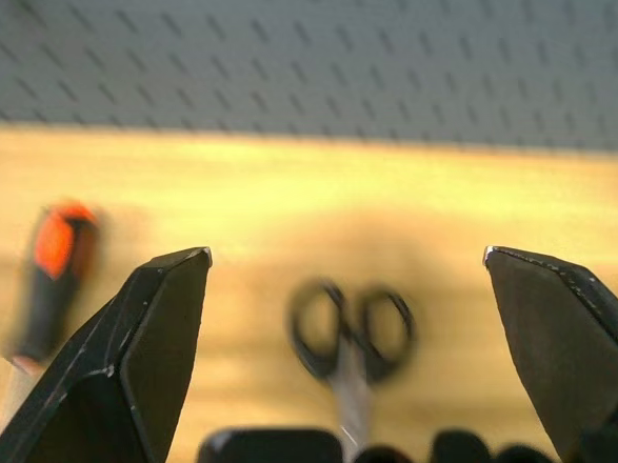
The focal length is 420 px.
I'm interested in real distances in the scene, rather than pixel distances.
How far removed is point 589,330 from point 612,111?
0.282 metres

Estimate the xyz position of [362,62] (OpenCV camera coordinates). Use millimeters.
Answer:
(33, -104, 254)

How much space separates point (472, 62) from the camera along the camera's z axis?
0.253 m

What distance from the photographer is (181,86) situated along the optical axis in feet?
0.888

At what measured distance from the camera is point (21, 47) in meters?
0.248

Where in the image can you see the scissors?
[349, 338]

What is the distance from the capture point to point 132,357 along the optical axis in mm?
65

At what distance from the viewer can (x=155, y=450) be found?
2.80 inches

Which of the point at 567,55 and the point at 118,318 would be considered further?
the point at 567,55

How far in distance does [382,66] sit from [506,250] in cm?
19.0

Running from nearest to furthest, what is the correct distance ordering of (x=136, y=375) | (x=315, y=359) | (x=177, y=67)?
(x=136, y=375) → (x=315, y=359) → (x=177, y=67)

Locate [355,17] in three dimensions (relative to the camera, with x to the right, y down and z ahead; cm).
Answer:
(2.6, -12.0, 23.1)

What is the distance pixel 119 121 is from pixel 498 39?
0.827 ft

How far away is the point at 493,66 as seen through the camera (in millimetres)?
255

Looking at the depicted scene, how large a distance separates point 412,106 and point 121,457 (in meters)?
0.263

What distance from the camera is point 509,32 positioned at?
9.28 inches

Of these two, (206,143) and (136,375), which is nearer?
(136,375)

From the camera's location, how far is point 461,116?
28.4 cm
